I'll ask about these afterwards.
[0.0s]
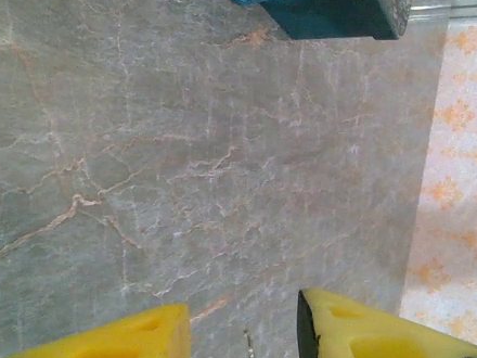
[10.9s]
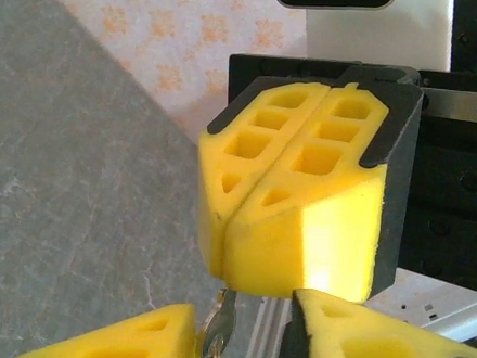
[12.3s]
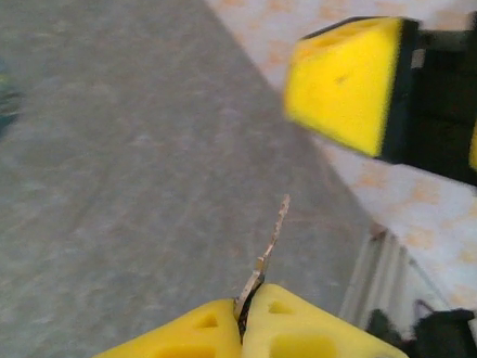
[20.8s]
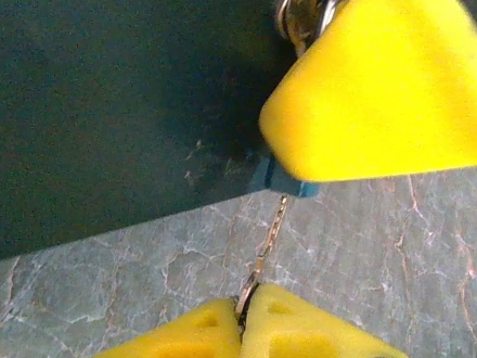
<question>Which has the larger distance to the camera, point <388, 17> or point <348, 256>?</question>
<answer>Looks like point <348, 256>.</answer>
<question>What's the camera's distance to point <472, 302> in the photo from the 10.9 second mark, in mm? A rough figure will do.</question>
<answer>Around 430 mm.</answer>
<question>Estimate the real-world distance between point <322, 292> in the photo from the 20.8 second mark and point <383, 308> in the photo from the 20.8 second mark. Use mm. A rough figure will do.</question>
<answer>Around 47 mm, point to point.</answer>
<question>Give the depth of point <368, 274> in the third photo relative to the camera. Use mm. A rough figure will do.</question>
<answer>The depth is 677 mm.</answer>
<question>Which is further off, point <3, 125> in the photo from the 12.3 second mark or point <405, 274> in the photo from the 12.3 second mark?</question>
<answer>That's point <405, 274> in the photo from the 12.3 second mark.</answer>
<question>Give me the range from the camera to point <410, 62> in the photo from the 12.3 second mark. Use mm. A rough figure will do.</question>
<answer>Estimated at 178 mm.</answer>
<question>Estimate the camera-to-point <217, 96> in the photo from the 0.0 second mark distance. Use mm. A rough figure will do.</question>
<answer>That's 240 mm.</answer>
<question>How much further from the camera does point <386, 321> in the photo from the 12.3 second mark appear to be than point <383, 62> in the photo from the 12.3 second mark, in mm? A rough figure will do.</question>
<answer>456 mm farther.</answer>
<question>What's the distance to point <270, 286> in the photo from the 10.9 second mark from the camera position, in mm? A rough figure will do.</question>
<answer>Roughly 93 mm.</answer>
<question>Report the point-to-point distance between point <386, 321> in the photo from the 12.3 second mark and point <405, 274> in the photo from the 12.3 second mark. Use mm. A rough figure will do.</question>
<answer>They're about 165 mm apart.</answer>
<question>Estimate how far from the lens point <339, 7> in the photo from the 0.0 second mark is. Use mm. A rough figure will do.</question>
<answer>The depth is 238 mm.</answer>
